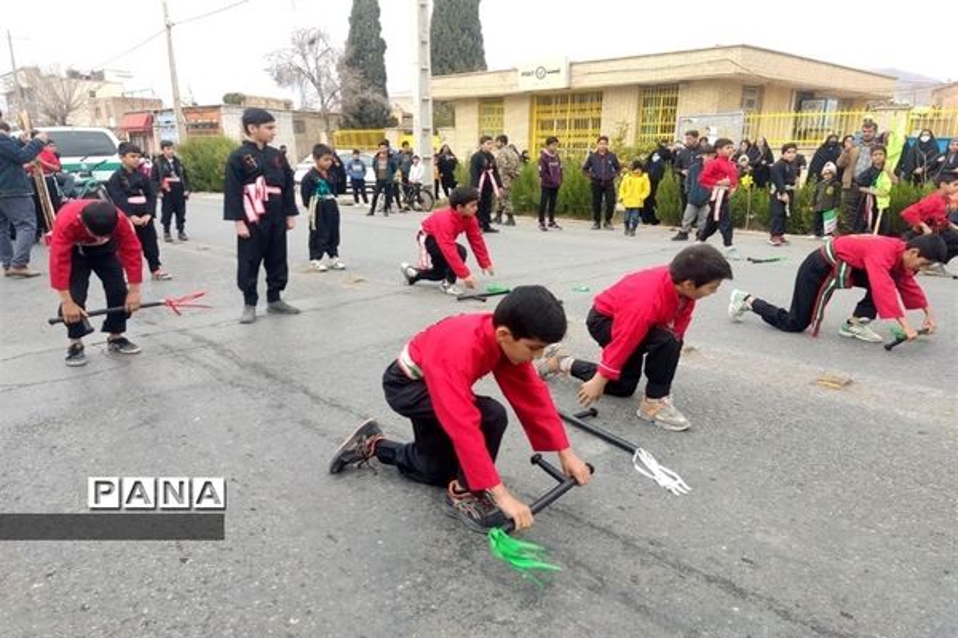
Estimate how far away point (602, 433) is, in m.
3.312
